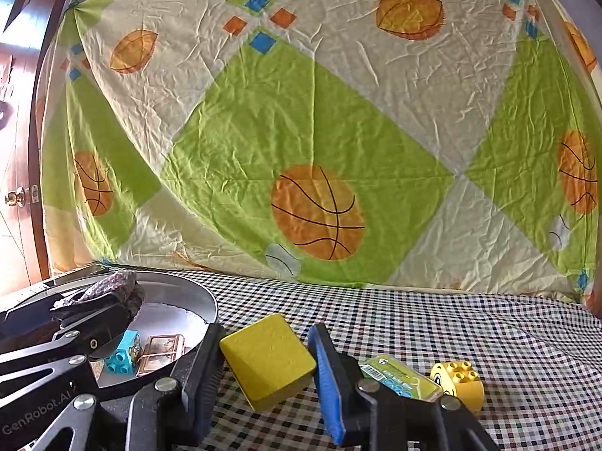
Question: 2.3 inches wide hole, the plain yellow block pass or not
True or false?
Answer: True.

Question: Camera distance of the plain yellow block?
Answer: As far as I can tell, the plain yellow block is 3.9 inches from the camera.

